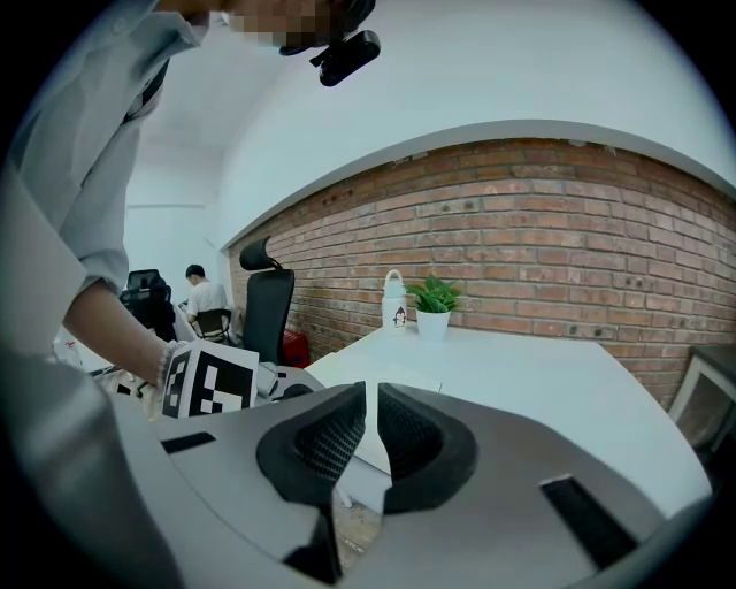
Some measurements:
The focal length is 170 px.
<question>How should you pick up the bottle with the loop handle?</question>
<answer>Grip it gently around its body and keep it upright in case there is liquid inside.</answer>
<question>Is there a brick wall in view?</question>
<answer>Yes, there is.</answer>
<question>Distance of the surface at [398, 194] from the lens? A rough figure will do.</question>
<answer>approx. 69 centimeters</answer>
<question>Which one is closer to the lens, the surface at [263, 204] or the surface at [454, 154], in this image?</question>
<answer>the surface at [454, 154]</answer>
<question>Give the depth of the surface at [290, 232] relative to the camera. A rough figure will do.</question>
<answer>approx. 117 centimeters</answer>
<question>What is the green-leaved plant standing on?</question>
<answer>The white table.</answer>
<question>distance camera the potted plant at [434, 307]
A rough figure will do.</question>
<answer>approx. 51 centimeters</answer>
